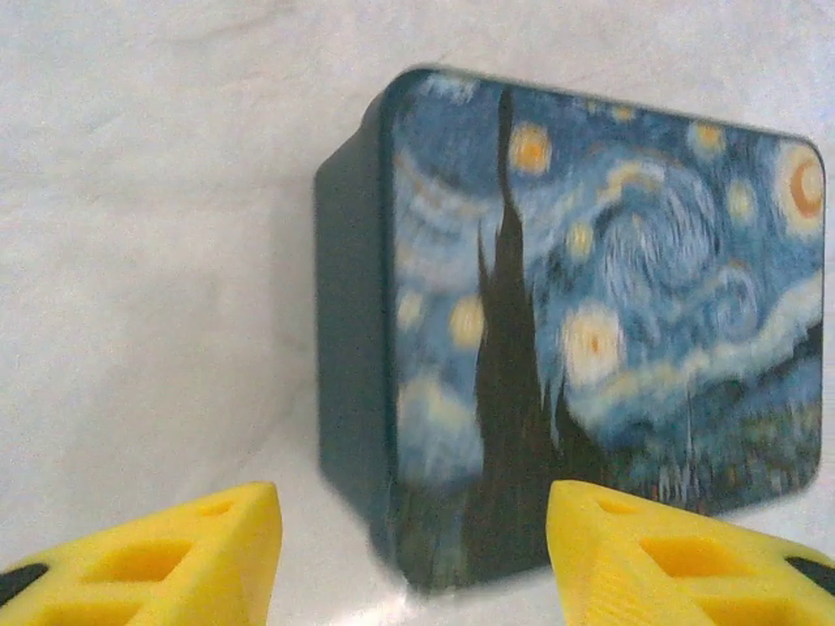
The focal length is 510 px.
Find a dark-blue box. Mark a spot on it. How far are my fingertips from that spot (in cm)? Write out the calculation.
Where the fingertips would meet: at (414, 508), depth ≈ 9.3 cm
Dark-blue box: at (569, 283), depth ≈ 13.4 cm
Forward = object depth - fingertip depth = 13.4 - 9.3 = 4.1 cm
Right of the fingertips ≈ 4.1 cm
Down from the fingertips ≈ -4.3 cm
Straight-line distance = sqrt(forward^2 + right^2 + down^2) = sqrt(4.1^2 + 4.1^2 + (-4.3)^2) = 7.2 cm
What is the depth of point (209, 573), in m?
0.06
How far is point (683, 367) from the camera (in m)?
0.15
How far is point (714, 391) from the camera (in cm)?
15.9
